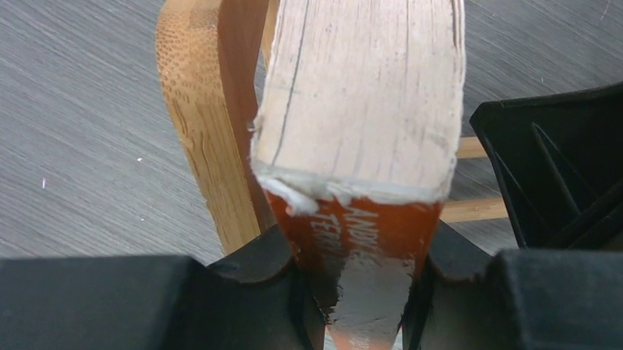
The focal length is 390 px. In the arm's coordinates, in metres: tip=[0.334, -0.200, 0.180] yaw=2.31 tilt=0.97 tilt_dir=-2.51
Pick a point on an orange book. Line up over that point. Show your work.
Orange book: at (358, 122)
Going straight down, the gripper lands at: (361, 198)
Gap right in the image ≈ -0.013 m
Gap up in the image ≈ 0.014 m
Image right, in the arm's axes = (cos(yaw), sin(yaw)) = (cos(2.31), sin(2.31)) = (-0.674, 0.739)
Image up, in the arm's axes = (-sin(yaw), cos(yaw)) = (-0.739, -0.674)
Move = gap right × image right + gap up × image up = -0.013 × (-0.674, 0.739) + 0.014 × (-0.739, -0.674) = (-0.002, -0.019) m
Goal = tip + move = (0.334, -0.200) + (-0.002, -0.019) = (0.332, -0.219) m
Distance to move = √((-0.002)² + (-0.019)²) = 0.019 m
Already lined up (within 0.02 m)? 0.019 < 0.02, so yes
